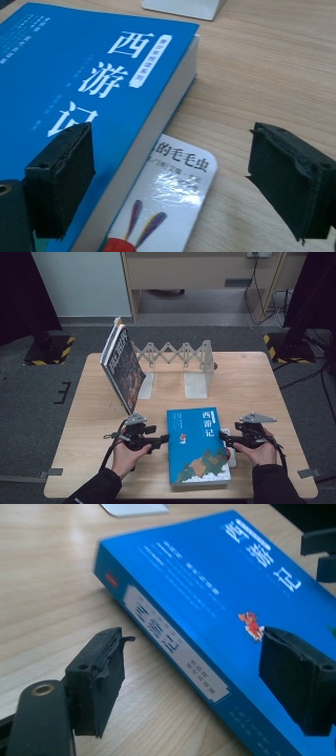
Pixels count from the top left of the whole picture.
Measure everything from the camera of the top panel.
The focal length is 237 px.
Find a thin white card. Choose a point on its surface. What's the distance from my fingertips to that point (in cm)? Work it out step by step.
Where the fingertips would meet: pixel (170, 135), depth: about 11.2 cm
Thin white card: pixel (166, 203), depth: about 12.9 cm
Ahead = object depth - fingertip depth = 12.9 - 11.2 = 1.7 cm
Right of the fingertips: about -0.1 cm
Down from the fingertips: about 3.9 cm
Straight-line distance = sqrt(ahead^2 + right^2 + down^2) = sqrt(1.7^2 + (-0.1)^2 + 3.9^2) = 4.3 cm
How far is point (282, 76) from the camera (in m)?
0.175
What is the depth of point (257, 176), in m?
0.085
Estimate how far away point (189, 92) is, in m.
0.182
